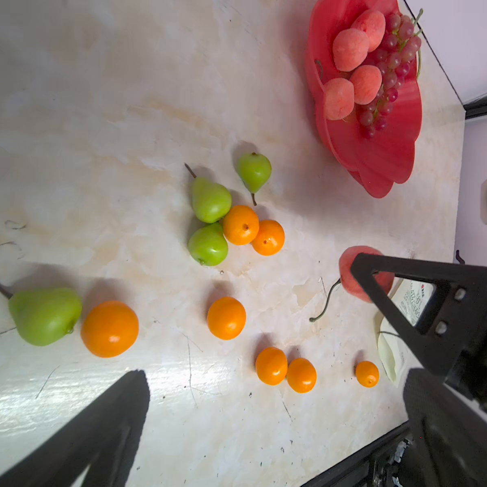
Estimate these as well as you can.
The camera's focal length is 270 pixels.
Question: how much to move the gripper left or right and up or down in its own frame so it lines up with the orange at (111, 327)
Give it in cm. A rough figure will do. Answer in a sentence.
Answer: It's 10 cm to the left and 4 cm down in the gripper's frame.

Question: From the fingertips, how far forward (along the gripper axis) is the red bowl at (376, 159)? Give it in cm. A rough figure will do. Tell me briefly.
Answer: 33 cm or so.

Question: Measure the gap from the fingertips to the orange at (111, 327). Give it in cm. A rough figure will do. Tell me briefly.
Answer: I estimate 12 cm.

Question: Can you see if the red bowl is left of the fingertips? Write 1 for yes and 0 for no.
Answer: 0

